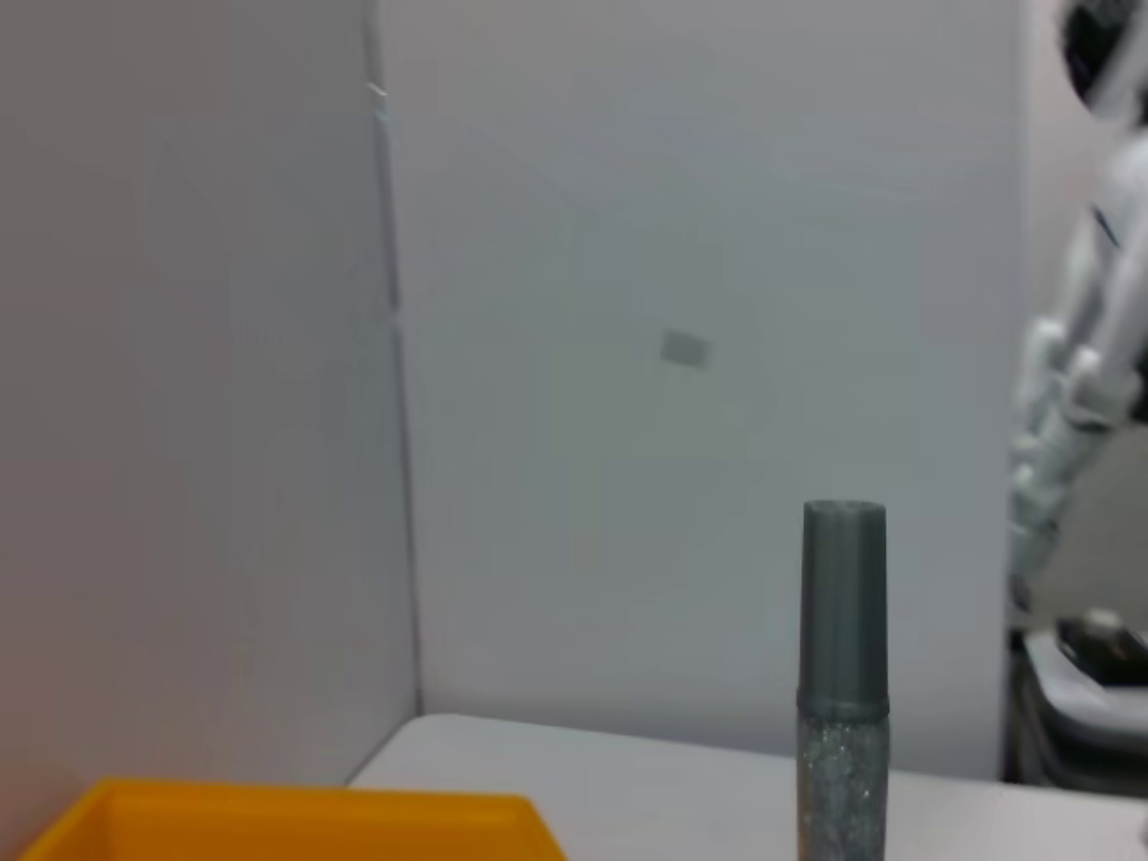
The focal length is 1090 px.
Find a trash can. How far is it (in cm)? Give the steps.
Pixel: (286, 820)
Edge pixels: (60, 819), (540, 819)
Size in pixels = 540 - 60 = 480 px
Physical size ≈ 19.0 cm
Depth = focal length × physical size / size in pixels = 1090 × 19.0 / 480 = 43.1 cm
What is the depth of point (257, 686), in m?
0.589
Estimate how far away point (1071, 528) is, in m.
2.268
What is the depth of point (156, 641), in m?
0.505
